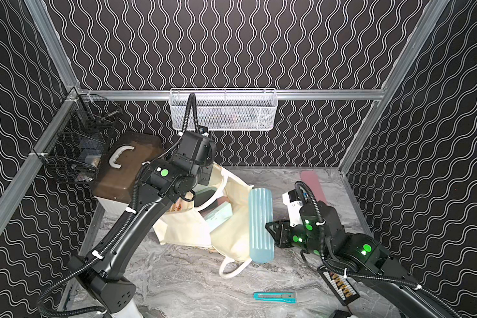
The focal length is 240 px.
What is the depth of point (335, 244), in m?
0.492
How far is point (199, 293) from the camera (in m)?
0.853
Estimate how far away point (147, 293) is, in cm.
85.1
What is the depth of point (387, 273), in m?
0.441
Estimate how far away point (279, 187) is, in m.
1.165
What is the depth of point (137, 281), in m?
0.877
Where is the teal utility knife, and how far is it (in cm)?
(285, 296), 83.4 cm
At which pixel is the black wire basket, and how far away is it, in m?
(89, 120), 1.004 m
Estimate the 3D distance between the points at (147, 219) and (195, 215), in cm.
24.5
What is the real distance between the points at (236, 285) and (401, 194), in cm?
66.8
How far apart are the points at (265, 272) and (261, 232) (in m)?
0.266
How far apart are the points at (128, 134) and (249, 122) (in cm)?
56.4
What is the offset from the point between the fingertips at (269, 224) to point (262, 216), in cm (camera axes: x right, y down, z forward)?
-1.8, -2.2, 1.1
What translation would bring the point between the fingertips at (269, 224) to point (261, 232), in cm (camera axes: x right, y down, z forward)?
-2.1, 2.4, 0.8
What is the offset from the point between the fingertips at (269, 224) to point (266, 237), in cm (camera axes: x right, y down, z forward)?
-0.8, 3.7, -0.3
